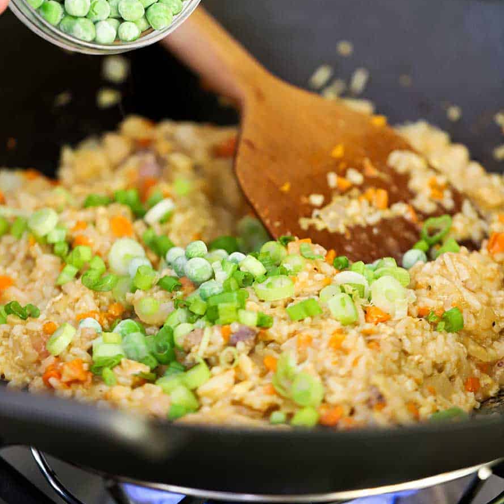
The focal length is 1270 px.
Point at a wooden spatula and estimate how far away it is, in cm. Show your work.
Location: (301, 146)
Opposite edges: (179, 28), (406, 248)
Span in the image = sqrt((406 - 179)^2 + (248 - 28)^2) = 316 px
Real span: about 12.2 cm
Depth = focal length * real span / span in the image = 1270 * 12.2 / 316 = 49.0 cm
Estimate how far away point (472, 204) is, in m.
0.482
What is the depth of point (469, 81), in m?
0.522
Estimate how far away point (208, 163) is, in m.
0.519
